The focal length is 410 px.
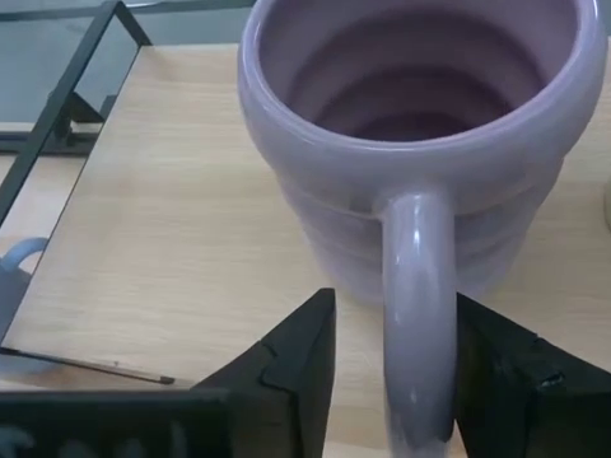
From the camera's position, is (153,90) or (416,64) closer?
(416,64)

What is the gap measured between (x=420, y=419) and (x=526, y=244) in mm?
121

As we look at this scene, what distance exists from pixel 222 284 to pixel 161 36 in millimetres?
190

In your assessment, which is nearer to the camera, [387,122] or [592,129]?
[387,122]

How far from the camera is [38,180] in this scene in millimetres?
471

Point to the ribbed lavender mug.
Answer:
(425, 140)

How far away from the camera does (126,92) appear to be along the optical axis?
0.271 m

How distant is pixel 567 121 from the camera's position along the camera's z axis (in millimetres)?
79

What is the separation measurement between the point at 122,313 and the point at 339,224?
14.1 centimetres

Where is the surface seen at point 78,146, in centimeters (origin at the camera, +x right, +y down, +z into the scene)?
(-23.8, -8.7, 45.9)

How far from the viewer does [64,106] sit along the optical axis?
0.759 feet

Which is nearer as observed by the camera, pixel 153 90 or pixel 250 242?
pixel 250 242

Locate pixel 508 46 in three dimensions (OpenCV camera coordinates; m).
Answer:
(0.060, -0.055, 0.118)

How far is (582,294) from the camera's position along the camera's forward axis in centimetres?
15.5

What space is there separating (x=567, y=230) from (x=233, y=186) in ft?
0.521

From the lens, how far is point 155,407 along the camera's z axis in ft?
0.120

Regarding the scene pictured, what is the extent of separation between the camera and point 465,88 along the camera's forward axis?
141 mm

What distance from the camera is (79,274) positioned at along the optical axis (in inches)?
8.63
